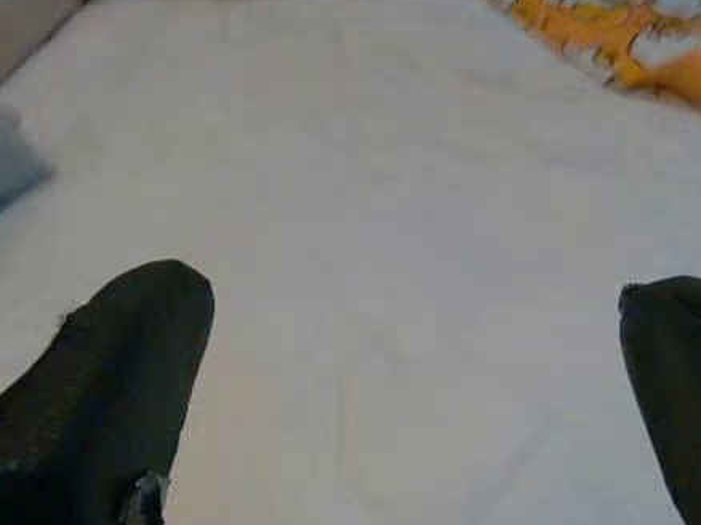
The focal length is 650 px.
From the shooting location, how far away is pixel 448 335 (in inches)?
16.78

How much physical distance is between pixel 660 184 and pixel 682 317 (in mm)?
565

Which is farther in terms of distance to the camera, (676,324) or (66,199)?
(66,199)

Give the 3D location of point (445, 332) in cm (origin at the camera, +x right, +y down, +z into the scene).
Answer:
(6.3, 4.6, 42.9)

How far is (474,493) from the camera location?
0.332 meters

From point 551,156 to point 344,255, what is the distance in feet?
0.863

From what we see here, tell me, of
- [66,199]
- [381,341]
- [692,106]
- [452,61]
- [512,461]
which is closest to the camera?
[512,461]

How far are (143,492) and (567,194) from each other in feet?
1.807

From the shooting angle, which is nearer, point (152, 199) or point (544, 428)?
point (544, 428)

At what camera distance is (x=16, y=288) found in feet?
1.497

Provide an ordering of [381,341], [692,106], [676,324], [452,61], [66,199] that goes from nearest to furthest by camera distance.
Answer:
[676,324], [381,341], [66,199], [692,106], [452,61]

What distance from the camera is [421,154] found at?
641mm

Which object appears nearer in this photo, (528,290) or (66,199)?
(528,290)

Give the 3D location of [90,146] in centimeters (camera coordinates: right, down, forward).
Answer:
(-25.6, -11.4, 64.7)

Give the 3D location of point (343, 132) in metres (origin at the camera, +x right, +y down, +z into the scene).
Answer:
(-0.007, -0.136, 0.683)

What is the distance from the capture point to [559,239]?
0.518m

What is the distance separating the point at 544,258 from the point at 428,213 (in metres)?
0.106

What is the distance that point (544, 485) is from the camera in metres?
0.337

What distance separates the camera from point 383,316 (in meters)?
0.440

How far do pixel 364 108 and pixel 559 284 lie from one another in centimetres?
35.5

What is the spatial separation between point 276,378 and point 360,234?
170mm

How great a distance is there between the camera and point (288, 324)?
431 mm

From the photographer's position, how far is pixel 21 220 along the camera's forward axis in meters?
0.530
